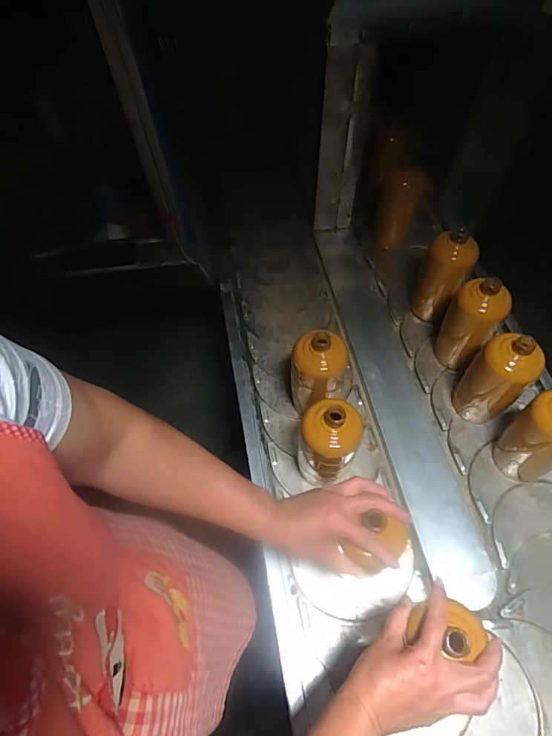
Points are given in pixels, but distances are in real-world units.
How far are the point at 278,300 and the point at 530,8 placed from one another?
60.8 cm

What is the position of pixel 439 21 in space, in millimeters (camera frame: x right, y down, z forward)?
(246, -521, 661)

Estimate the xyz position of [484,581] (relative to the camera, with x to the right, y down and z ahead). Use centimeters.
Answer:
(28.3, 29.0, 59.8)

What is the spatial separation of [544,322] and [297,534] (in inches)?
54.10

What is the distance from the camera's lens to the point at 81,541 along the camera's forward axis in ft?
0.917

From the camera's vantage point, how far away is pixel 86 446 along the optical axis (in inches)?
14.70

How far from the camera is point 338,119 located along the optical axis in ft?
2.491

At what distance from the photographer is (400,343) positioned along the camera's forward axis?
823 mm

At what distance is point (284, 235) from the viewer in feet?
3.173

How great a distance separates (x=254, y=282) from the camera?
3.011 feet

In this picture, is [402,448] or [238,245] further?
[238,245]

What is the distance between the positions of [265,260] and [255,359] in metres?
0.276

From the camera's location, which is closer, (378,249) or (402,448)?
(402,448)

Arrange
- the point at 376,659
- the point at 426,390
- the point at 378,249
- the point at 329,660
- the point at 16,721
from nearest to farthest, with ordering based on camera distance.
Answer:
the point at 16,721 < the point at 376,659 < the point at 329,660 < the point at 426,390 < the point at 378,249

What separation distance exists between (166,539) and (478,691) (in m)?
0.360

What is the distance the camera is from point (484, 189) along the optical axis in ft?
3.262

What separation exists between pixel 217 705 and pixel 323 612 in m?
0.193

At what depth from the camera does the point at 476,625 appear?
1.481ft

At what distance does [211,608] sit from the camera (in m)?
0.546

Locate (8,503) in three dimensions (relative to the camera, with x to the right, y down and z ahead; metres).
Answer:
(-0.143, 0.073, 0.236)

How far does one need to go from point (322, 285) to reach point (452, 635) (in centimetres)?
64.7

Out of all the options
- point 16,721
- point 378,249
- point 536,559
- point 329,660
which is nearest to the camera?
point 16,721

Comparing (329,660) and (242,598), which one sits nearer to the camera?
(329,660)
